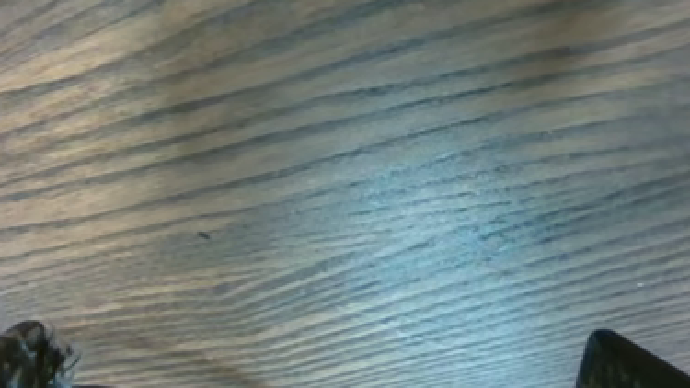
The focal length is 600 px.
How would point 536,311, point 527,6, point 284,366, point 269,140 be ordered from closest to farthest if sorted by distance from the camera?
point 527,6 → point 269,140 → point 536,311 → point 284,366

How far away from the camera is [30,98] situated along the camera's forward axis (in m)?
0.133

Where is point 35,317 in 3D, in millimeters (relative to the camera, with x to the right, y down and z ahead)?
(-92, 36, 177)

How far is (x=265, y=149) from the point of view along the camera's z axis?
13.6 cm

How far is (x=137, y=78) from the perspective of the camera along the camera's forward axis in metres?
0.128

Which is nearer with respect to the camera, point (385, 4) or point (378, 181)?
point (385, 4)

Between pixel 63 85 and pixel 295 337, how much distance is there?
90 mm

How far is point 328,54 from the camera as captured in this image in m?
0.121

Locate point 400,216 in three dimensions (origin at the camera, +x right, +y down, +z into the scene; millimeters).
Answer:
(13, 5, 143)

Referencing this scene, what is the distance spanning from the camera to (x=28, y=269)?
0.166 m

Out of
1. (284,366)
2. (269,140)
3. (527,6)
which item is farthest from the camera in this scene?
(284,366)

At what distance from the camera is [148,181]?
0.472 ft

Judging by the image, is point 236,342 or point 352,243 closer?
point 352,243

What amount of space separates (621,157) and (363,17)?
0.206ft

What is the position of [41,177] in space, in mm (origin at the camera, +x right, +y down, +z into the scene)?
(-76, -4, 146)

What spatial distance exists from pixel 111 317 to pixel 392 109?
0.344 feet

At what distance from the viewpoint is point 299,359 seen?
6.92 inches

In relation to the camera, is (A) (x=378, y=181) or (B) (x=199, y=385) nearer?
(A) (x=378, y=181)

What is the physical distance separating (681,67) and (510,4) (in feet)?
0.118

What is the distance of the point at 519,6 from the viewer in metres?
0.112

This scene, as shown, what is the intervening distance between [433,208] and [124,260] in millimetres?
83

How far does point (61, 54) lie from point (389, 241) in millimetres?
87

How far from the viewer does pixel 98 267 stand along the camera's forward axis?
16.2 centimetres
